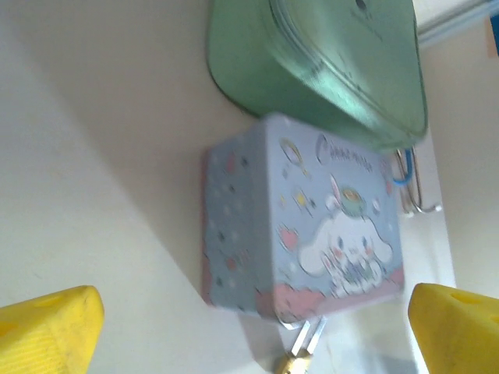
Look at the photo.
| the tin at (312, 234) L-R distance from jaws | right: 3.8cm |
